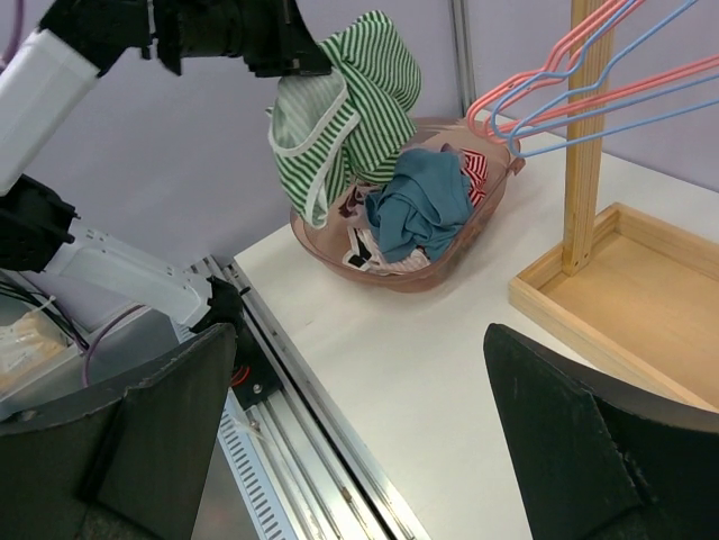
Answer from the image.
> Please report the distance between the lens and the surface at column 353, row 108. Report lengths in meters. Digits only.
0.545
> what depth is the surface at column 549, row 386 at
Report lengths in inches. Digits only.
3.8
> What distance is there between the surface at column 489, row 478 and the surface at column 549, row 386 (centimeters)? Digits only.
47.9
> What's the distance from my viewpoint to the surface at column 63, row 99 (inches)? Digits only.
15.5
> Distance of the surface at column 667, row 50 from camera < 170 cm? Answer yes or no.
yes
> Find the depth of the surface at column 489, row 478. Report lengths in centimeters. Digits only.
51.3
